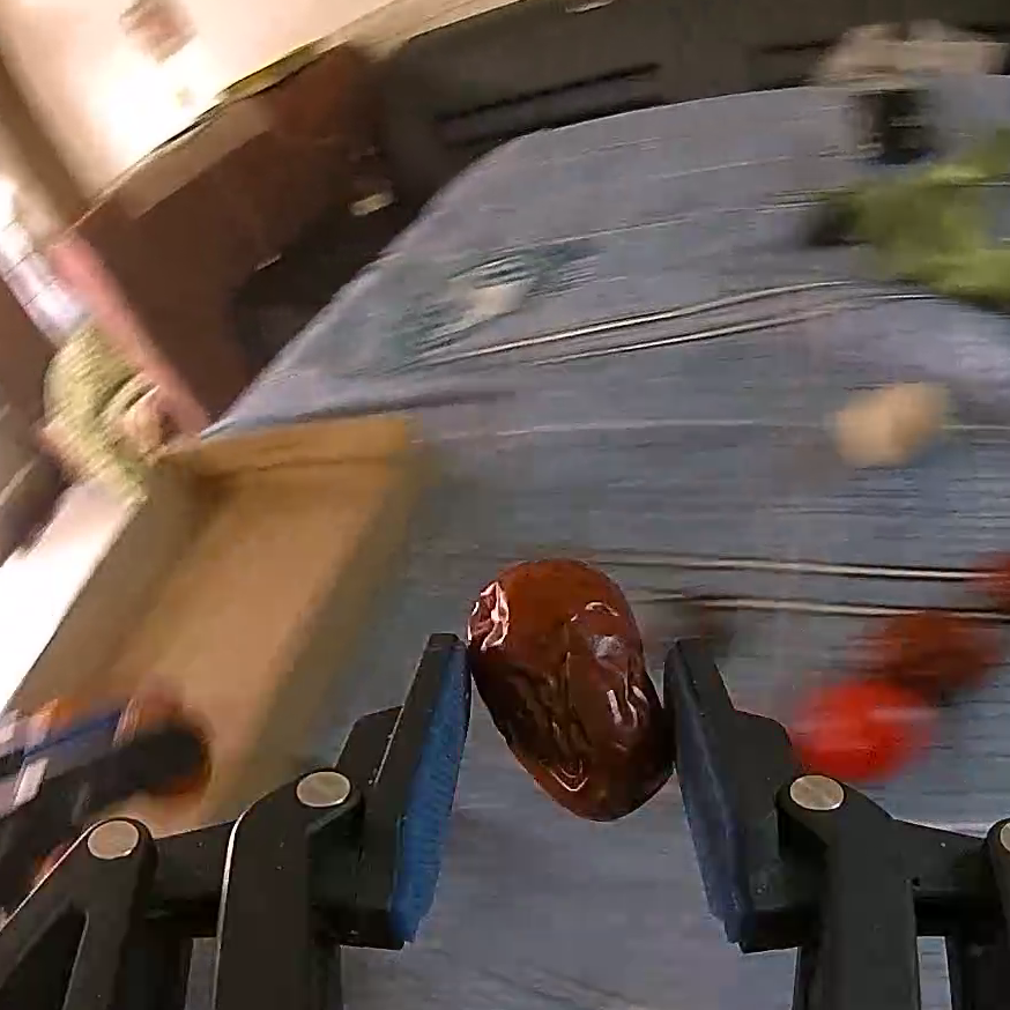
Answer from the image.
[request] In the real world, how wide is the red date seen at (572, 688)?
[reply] It measures about 2.7cm.
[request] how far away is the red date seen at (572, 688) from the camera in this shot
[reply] It's roughly 10.4cm from the lens.
